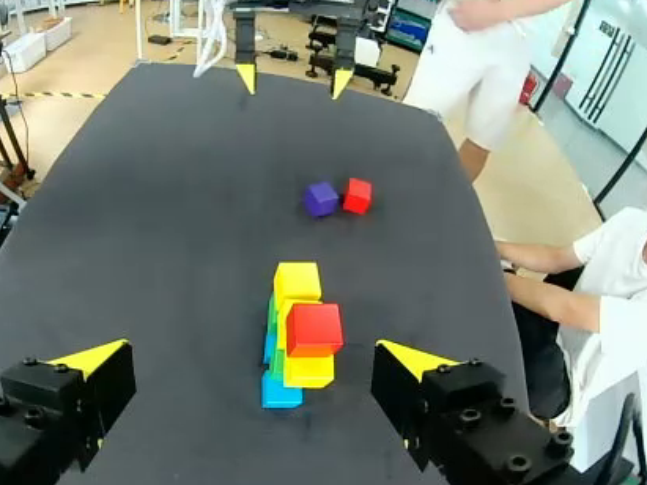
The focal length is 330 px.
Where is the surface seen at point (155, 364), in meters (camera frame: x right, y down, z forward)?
(-0.149, 0.114, 0.262)

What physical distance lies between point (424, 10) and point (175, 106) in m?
3.800

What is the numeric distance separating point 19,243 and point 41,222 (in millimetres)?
40

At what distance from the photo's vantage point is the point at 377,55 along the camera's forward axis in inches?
86.44

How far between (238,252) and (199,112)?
28.0cm

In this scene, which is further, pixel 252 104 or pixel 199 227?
pixel 252 104

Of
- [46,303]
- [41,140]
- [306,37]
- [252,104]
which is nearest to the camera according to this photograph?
[46,303]

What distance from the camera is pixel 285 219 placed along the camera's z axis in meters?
0.400

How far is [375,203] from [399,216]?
0.037 m

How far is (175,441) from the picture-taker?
22.7 centimetres

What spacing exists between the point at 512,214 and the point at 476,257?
66.40 inches

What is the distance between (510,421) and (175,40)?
2.973 metres

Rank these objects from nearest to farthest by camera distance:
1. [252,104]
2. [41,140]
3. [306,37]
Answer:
[252,104]
[41,140]
[306,37]

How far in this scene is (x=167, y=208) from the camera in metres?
0.364

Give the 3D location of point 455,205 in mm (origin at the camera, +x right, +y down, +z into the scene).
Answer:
(213, -56, 502)

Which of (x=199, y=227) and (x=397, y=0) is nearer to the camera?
(x=199, y=227)

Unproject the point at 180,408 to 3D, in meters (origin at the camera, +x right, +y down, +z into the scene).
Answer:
(-0.119, 0.148, 0.246)

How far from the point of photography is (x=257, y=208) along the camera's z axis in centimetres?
39.8

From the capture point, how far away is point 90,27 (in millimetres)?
2151

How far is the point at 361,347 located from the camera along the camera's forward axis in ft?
1.076

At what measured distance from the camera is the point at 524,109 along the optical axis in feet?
10.375

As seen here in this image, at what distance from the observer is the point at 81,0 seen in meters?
2.331

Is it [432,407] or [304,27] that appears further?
[304,27]
